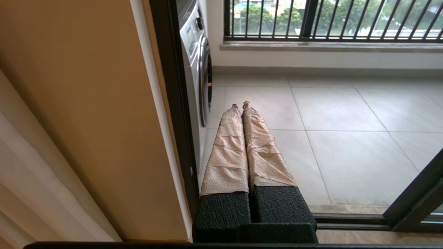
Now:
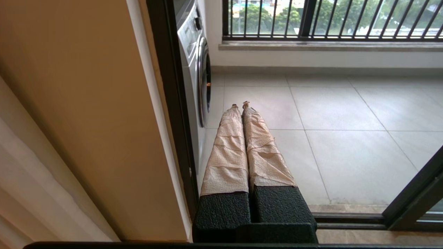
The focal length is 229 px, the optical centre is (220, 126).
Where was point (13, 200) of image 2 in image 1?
[15, 198]
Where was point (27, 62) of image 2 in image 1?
[31, 61]
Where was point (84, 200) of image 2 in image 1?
[86, 199]
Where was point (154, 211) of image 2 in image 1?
[156, 210]
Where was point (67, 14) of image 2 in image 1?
[71, 13]
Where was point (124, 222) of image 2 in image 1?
[125, 221]
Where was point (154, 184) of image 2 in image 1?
[155, 183]
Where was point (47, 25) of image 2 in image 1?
[51, 24]
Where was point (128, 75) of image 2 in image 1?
[131, 74]
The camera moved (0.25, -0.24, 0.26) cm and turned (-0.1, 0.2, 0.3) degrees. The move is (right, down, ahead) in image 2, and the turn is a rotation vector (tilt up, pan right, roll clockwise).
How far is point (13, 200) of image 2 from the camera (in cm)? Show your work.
Match in image 1: (15, 198)
Lens distortion: small
With the camera's turn undone = (15, 198) rotated by (0.1, -0.2, -0.3) degrees = (14, 199)
Disparity in x = 14 - 13 = 1 px, too small to triangulate
Depth ≈ 53.2 cm
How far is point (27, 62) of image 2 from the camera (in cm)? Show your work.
Match in image 1: (31, 61)
Lens distortion: small
With the camera's turn undone = (31, 61) rotated by (0.1, -0.2, -0.3) degrees = (29, 61)
Disparity in x = 29 - 27 = 2 px, too small to triangulate
Depth ≈ 46.2 cm
